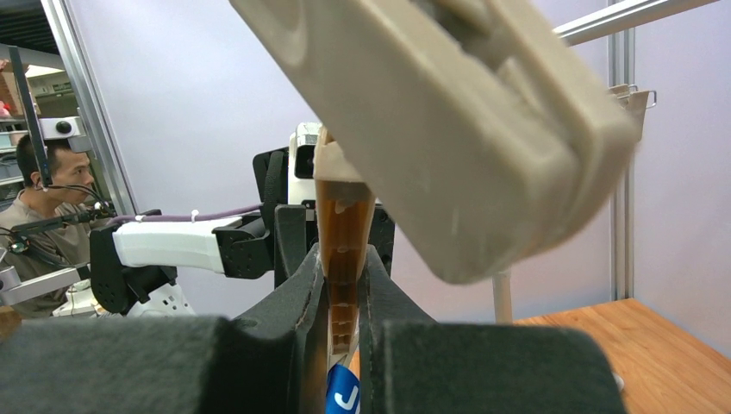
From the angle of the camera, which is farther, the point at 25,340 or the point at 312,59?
the point at 312,59

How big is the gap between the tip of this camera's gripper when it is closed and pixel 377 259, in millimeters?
27

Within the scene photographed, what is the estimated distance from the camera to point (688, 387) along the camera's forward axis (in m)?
0.576

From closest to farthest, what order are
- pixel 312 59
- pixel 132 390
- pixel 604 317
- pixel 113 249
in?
pixel 132 390 → pixel 312 59 → pixel 113 249 → pixel 604 317

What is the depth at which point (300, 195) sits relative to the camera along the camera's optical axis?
0.313 metres

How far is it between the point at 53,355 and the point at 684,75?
84.0 cm

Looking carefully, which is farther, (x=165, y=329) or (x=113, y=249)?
(x=113, y=249)

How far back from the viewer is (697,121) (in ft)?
1.970

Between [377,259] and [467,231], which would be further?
[377,259]

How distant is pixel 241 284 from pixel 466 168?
0.825 meters

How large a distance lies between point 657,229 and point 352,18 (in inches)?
34.83

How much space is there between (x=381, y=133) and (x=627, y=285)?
0.971m

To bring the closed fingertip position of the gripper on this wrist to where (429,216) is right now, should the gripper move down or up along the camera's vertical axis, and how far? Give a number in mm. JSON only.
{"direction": "up", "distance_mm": 17}

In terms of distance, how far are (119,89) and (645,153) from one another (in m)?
1.033

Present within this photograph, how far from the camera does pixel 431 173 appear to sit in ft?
0.222

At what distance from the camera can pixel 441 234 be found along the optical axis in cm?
7.2

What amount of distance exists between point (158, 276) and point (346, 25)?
552 mm

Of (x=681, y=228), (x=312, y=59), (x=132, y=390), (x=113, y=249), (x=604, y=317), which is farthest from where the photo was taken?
(x=604, y=317)

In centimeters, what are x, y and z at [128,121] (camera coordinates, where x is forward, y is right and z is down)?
(73.1, -46.5, -16.6)

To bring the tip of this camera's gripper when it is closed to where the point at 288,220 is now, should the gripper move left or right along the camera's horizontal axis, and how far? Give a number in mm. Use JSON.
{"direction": "left", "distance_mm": 47}

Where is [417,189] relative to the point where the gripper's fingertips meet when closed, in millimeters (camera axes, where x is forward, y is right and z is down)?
(-78, 17, -23)

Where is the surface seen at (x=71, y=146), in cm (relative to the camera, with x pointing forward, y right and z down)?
(69.7, -55.3, -11.1)

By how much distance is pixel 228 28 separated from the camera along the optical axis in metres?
0.695

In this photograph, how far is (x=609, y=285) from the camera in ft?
2.754

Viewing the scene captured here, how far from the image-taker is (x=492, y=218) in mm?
63

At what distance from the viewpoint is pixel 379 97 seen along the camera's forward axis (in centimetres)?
6.9

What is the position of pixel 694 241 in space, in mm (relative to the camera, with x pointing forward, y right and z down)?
(649, 588, 66)
